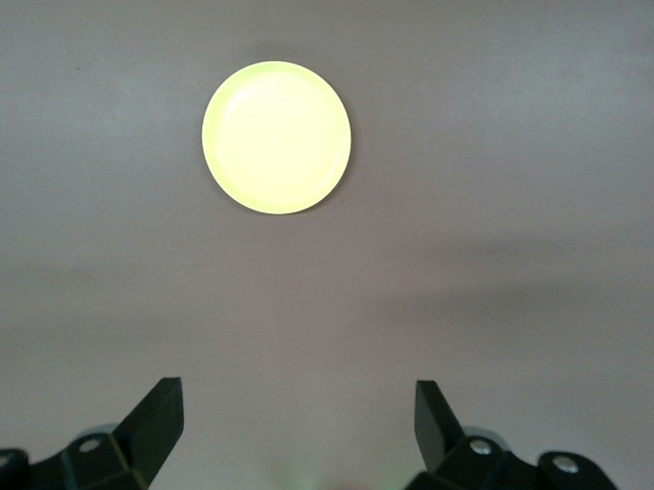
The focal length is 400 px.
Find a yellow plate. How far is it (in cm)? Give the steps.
Location: (277, 138)
Edges: (222, 83), (330, 192)
Span in the image = sqrt((330 - 222)**2 + (192 - 83)**2) = 153 px
True span ~ 18.7 cm
Distance from the camera = focal length * true span / span in the image = 400 * 18.7 / 153 = 48.9 cm
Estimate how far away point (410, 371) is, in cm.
57.7
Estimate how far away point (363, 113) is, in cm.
50.1
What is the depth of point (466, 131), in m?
0.507
